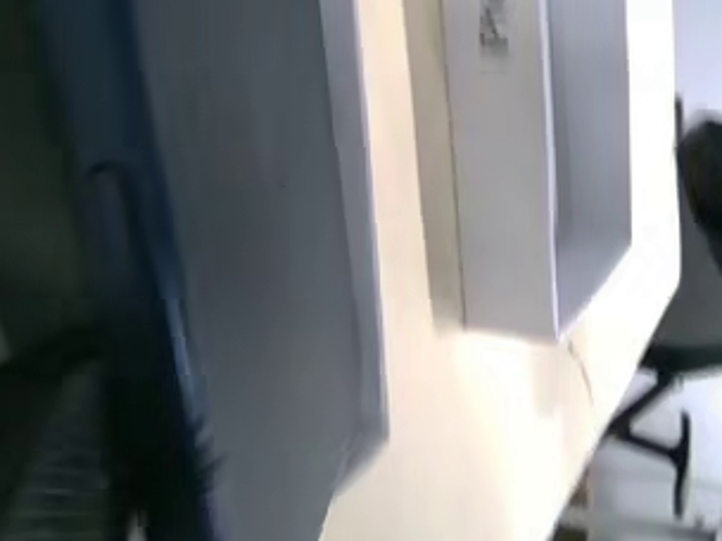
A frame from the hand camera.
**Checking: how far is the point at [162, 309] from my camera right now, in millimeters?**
About 75 millimeters.

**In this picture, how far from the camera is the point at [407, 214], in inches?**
Its depth is about 8.7 inches.

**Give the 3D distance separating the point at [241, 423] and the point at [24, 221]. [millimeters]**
27 millimeters or so.

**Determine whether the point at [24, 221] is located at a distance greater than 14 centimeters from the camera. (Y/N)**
N

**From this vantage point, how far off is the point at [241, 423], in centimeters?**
8.8 centimeters.

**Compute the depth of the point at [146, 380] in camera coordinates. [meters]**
Estimated at 0.077 meters.

